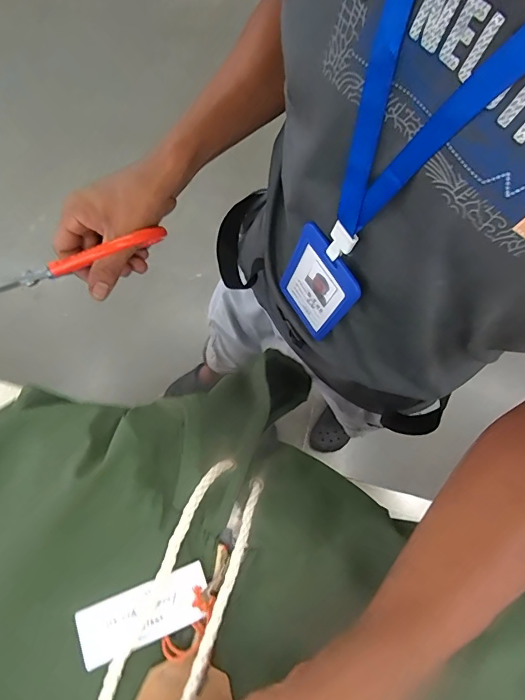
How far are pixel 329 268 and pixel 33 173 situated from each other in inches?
74.55

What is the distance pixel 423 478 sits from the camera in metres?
1.262

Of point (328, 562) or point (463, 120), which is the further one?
point (328, 562)

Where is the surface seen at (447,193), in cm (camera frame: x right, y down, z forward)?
(8.7, -7.3, 20.7)

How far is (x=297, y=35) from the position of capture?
238mm

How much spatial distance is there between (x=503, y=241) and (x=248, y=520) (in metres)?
0.236

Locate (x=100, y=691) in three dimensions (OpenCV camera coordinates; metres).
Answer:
(-0.097, 0.204, 0.263)

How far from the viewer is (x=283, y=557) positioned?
12.04 inches

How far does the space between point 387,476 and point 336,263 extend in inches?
44.74

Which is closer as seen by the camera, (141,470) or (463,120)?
(463,120)

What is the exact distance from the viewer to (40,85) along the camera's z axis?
1829 mm

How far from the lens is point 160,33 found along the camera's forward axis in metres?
1.934

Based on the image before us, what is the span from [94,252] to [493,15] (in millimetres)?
299

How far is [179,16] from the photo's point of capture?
1.914 meters

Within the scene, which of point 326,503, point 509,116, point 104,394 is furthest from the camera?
point 104,394

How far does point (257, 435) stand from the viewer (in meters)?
0.386

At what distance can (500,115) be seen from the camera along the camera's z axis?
17.1 cm

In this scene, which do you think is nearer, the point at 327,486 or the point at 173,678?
the point at 173,678

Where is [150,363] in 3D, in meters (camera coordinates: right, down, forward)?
(-0.355, 0.041, 1.392)

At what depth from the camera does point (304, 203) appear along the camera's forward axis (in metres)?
0.312

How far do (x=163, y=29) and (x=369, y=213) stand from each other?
2.185 meters

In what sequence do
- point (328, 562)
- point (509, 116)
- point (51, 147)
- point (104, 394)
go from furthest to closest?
1. point (51, 147)
2. point (104, 394)
3. point (328, 562)
4. point (509, 116)

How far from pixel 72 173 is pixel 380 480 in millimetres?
1705
